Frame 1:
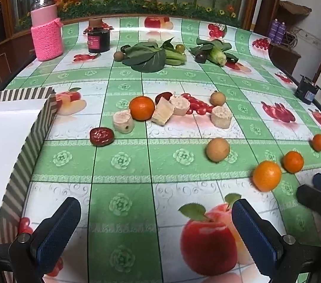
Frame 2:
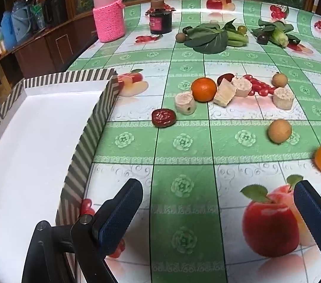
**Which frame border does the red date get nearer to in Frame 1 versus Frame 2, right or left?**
left

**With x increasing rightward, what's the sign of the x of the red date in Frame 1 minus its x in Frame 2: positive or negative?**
negative

